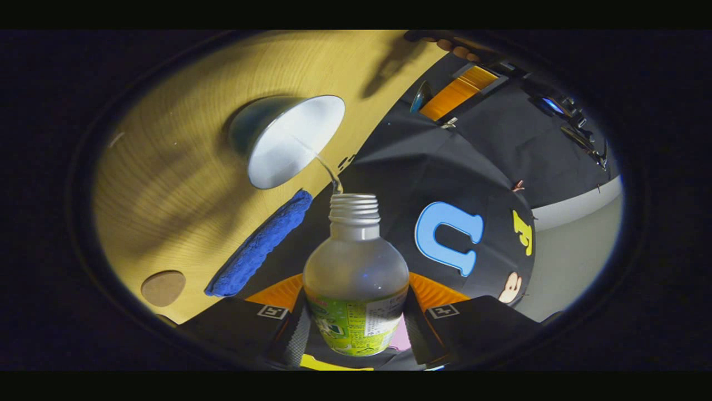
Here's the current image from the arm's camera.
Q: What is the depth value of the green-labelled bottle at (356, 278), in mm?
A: 76 mm
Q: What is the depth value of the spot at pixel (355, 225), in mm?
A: 87 mm
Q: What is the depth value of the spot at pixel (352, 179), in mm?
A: 590 mm
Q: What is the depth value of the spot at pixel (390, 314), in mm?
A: 82 mm
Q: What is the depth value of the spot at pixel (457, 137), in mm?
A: 519 mm
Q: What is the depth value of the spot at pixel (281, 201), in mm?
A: 304 mm
